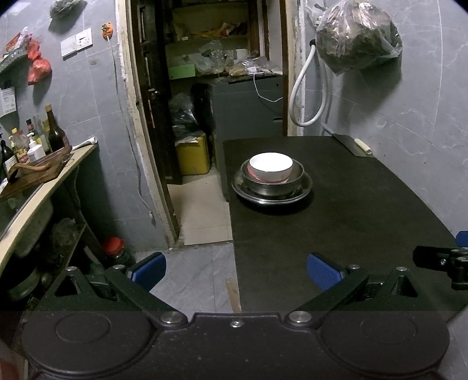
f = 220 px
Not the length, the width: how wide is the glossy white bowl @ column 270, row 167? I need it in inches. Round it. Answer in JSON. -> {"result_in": 3}
